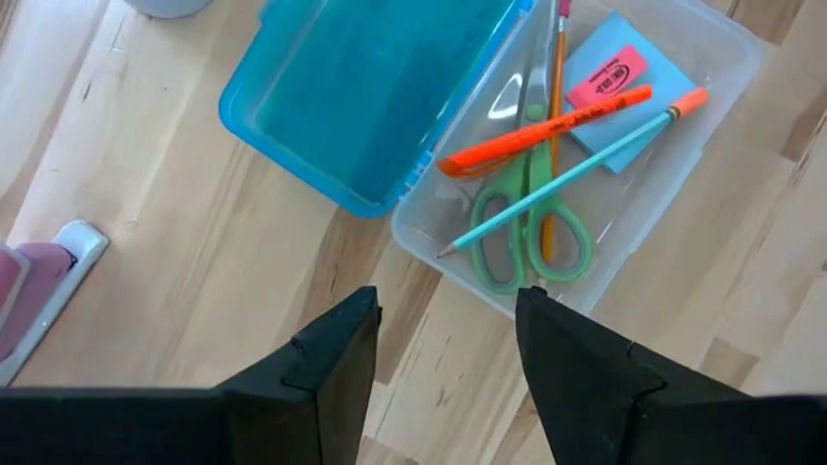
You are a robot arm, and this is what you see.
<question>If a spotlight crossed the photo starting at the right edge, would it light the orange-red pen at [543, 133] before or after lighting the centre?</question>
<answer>before</answer>
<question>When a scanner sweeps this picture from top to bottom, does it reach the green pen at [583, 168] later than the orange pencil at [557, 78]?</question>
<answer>yes</answer>
